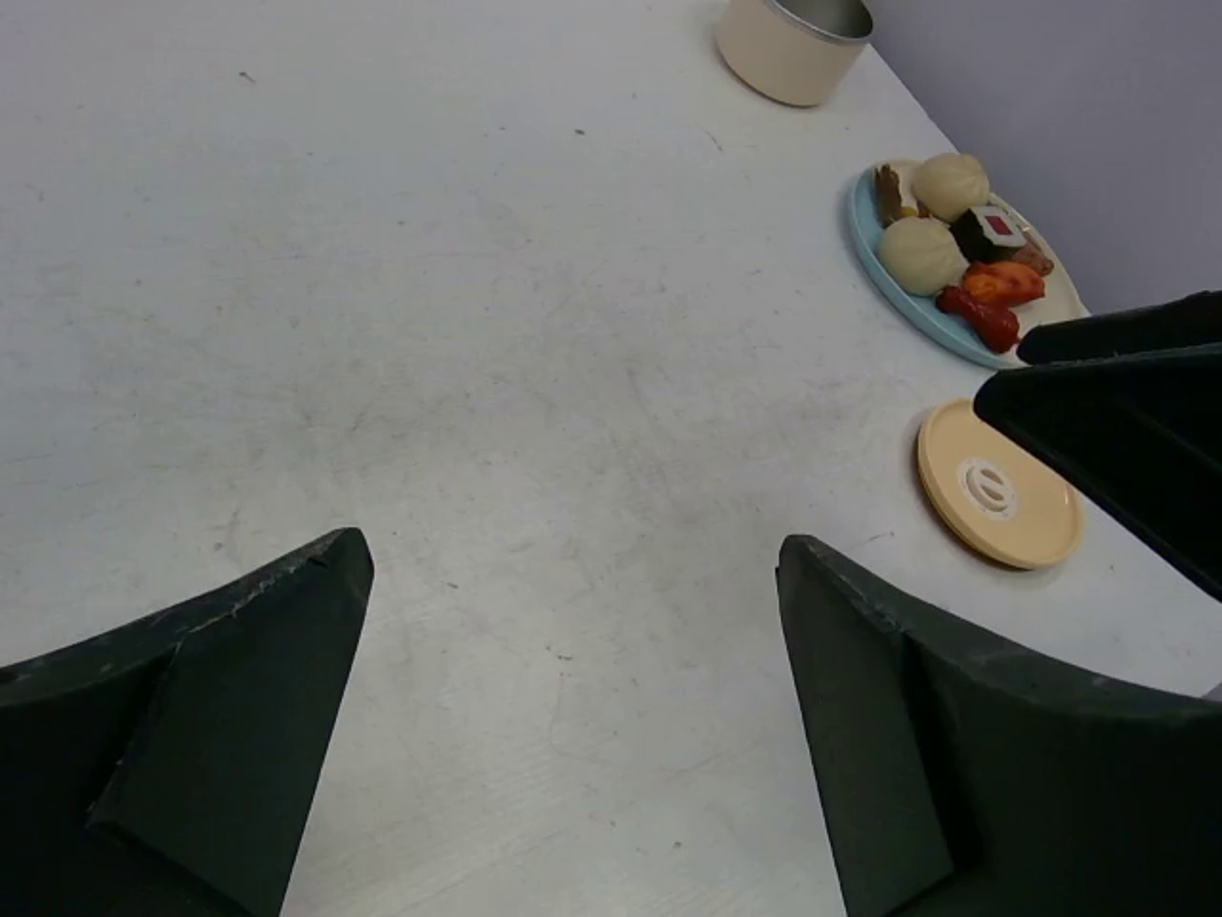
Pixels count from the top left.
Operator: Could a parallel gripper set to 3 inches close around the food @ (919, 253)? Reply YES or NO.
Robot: YES.
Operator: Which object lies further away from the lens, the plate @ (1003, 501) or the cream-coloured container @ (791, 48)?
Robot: The cream-coloured container.
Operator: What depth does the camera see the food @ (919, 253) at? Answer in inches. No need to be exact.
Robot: Around 20 inches.
